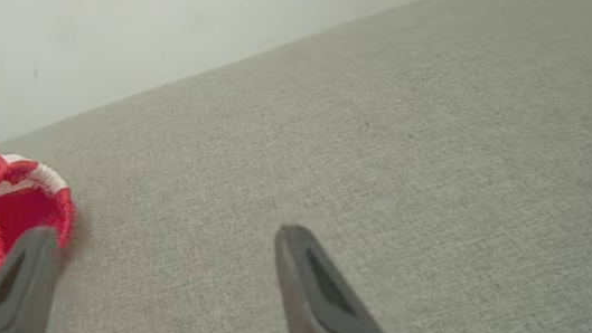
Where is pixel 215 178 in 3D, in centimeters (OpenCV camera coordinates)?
(-4.1, 0.7, 27.9)

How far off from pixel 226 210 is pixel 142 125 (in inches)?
4.94

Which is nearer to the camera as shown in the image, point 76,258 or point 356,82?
point 76,258

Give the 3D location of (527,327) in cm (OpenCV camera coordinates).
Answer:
(7.3, 5.2, 19.1)

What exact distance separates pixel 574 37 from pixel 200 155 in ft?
0.745

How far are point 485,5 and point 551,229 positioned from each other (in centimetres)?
24.7

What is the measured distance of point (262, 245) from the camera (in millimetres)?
233

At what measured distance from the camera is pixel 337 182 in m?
0.262

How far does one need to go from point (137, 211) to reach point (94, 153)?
0.273ft

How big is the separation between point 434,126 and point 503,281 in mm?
101

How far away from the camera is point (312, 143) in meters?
0.292

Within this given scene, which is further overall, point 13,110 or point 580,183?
point 13,110

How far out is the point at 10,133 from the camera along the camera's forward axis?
0.547m

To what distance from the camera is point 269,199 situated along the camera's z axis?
259 millimetres

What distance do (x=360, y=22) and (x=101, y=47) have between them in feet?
0.851

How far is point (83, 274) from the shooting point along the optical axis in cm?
23.4

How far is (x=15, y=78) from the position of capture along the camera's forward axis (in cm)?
52.2

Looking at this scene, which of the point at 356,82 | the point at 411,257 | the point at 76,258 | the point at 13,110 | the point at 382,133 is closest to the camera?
the point at 411,257

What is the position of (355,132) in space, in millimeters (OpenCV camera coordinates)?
(30, -17, 295)

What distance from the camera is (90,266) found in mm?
237

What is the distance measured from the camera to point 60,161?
32.7 centimetres

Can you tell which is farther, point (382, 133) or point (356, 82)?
point (356, 82)

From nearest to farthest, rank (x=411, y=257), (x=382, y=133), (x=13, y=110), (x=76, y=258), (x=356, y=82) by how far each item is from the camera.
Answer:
1. (x=411, y=257)
2. (x=76, y=258)
3. (x=382, y=133)
4. (x=356, y=82)
5. (x=13, y=110)
